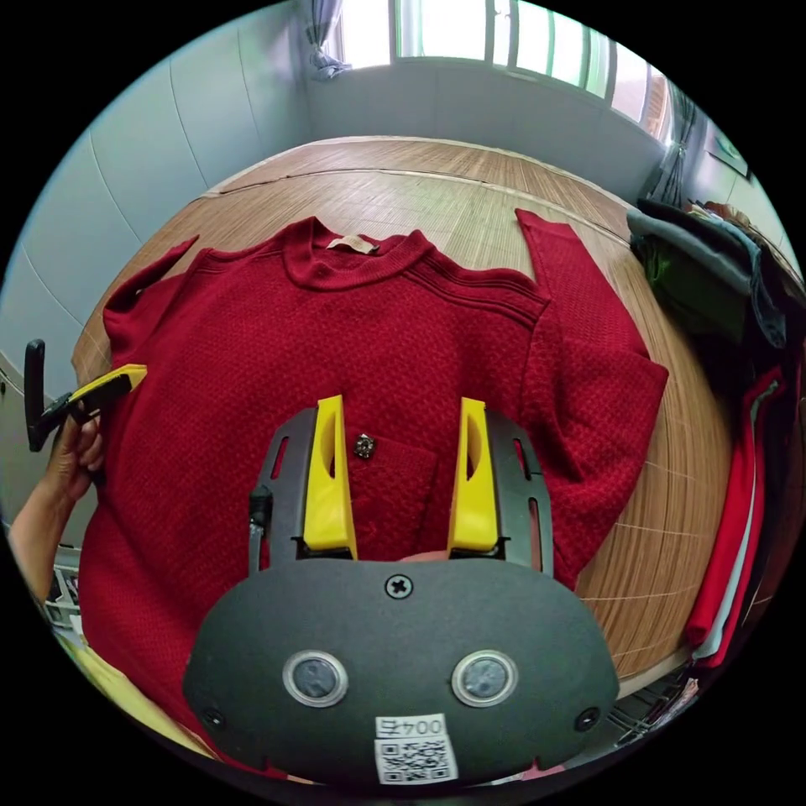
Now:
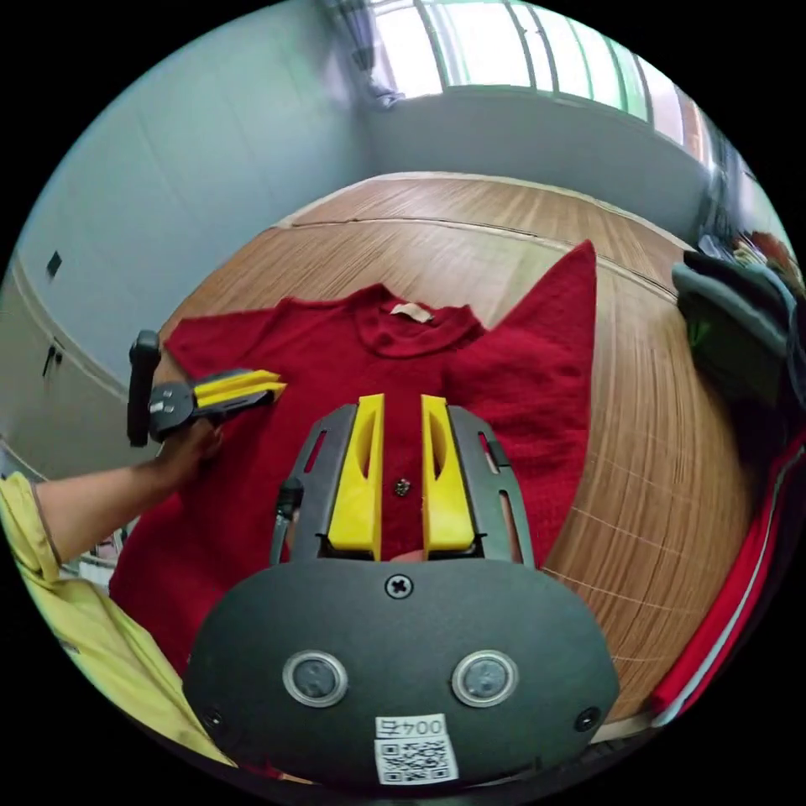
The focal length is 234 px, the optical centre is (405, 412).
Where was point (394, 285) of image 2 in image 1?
[329, 224]
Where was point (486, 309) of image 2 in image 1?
[439, 237]
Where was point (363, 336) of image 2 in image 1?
[294, 272]
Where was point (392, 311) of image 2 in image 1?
[328, 246]
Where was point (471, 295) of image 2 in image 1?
[419, 226]
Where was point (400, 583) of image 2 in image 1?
on the gripper
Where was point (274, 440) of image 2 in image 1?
[192, 412]
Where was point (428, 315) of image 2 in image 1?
[371, 246]
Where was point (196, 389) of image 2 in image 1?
moved
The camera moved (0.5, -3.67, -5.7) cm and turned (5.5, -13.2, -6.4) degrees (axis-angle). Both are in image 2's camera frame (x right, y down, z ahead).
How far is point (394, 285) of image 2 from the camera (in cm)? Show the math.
Same point in image 1: (329, 224)
Lens distortion: too large to triangulate
Depth ≈ 35.7 cm
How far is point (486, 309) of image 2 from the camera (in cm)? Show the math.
Same point in image 1: (439, 237)
Lens distortion: too large to triangulate
Depth ≈ 29.9 cm
